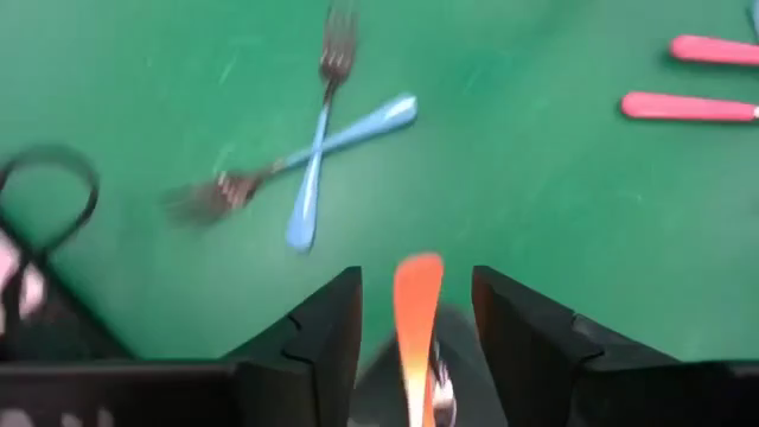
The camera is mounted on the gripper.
Input: Counting pixel columns from the left edge, does the pink handle at pixel 644,106 sit in a higher-numbered column than the blue fork handle at pixel 301,229?
Output: Yes.
Input: Calling sorted(objects, key=lambda o: o.y) on pixel coordinates with y pointing down, which is first, the blue fork handle at pixel 301,229 or the pink handle at pixel 644,106?
Output: The pink handle.
Input: Of the two ends of the x-interval covering the pink handle at pixel 644,106 and the blue fork handle at pixel 301,229, which, right or left, is set by the pink handle at pixel 644,106?
Output: Right.
